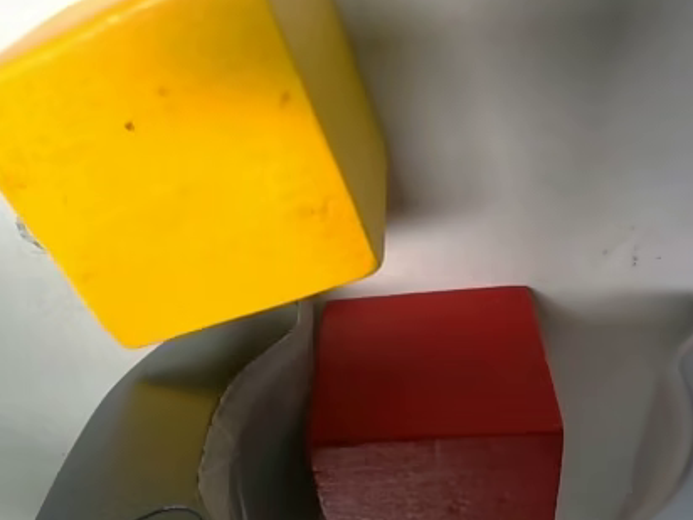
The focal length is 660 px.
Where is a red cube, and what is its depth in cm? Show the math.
Pixel: (434, 413)
Edge pixels: (310, 424), (560, 424)
Size in the image = 560 - 310 = 250 px
True size ~ 3.9 cm
Depth = focal length * true size / size in the image = 660 * 3.9 / 250 = 10.3 cm
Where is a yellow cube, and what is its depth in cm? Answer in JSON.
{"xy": [177, 132], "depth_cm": 7.2}
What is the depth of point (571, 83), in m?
0.103
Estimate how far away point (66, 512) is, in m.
0.077
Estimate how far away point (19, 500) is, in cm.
19.4
